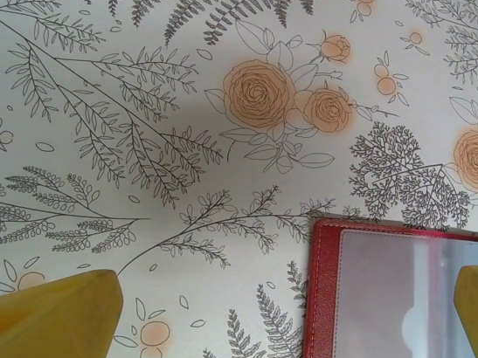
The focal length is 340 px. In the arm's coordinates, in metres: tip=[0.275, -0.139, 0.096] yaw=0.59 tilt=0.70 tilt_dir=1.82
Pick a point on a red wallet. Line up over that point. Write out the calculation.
Red wallet: at (381, 311)
Spot straight below the gripper: (243, 258)
Error right in the image ≈ 0.075 m
Error up in the image ≈ -0.031 m
Image right, in the arm's axes = (cos(yaw), sin(yaw)) = (cos(0.59), sin(0.59)) = (0.831, 0.556)
Image up, in the arm's axes = (-sin(yaw), cos(yaw)) = (-0.556, 0.831)
Move = error right × image right + error up × image up = 0.075 × (0.831, 0.556) + (-0.031) × (-0.556, 0.831) = (0.080, 0.016) m
Target = tip + move = (0.275, -0.139) + (0.080, 0.016) = (0.355, -0.123) m
Distance to move = √(0.080² + 0.016²) = 0.082 m
Lined up before the move (within 0.02 m)? 0.082 ≥ 0.02, so no
